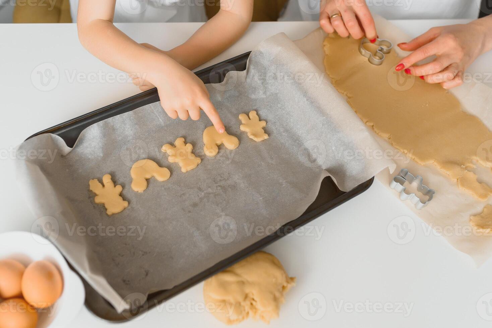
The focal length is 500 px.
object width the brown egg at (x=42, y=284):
43 mm
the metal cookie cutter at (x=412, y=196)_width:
40 mm
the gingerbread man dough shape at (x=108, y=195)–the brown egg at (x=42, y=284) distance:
152 mm
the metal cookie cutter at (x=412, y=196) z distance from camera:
670 mm
